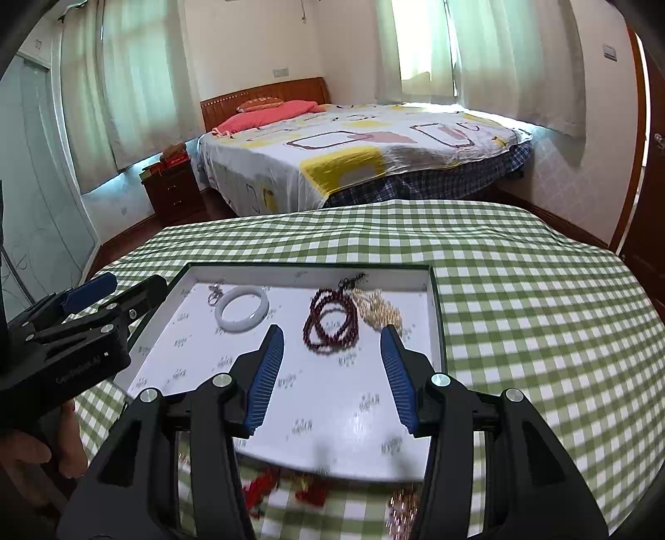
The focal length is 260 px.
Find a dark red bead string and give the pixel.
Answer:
(331,323)

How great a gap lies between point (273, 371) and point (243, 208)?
3.593ft

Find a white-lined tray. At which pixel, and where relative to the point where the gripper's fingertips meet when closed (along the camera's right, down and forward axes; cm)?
(432, 308), offset (9.8, 0.3, 11.1)

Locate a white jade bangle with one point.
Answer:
(242, 308)

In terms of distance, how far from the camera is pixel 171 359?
0.242 metres

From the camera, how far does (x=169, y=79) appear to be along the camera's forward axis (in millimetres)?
1452

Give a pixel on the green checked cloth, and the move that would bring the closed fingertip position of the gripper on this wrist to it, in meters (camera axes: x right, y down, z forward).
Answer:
[518,291], offset (0.229, -0.008, 0.126)

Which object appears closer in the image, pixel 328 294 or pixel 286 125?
pixel 328 294

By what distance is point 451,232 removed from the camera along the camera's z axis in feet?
1.267

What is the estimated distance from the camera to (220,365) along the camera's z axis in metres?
0.235

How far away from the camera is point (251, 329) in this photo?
27.0 centimetres

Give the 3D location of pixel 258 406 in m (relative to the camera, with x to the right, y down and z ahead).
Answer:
(-0.024, 0.046, 0.073)

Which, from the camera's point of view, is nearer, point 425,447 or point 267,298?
point 425,447

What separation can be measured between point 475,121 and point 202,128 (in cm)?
215.1

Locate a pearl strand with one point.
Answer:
(380, 311)

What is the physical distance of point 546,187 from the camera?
109.9 centimetres

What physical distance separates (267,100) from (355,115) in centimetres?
104.1

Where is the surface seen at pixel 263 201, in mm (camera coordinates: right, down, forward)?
(-224, -214, 786)

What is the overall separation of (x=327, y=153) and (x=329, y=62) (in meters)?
2.429

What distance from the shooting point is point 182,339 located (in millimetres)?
265

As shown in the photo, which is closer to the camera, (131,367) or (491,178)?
(131,367)

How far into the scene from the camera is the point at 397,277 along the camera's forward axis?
0.277 m
